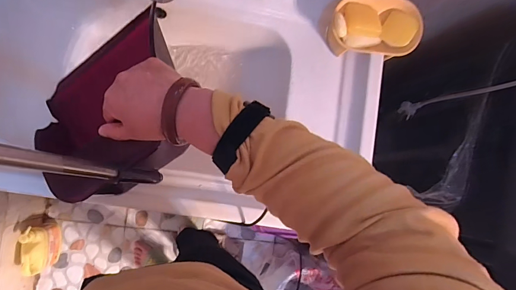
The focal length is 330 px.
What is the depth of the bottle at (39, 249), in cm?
112.9
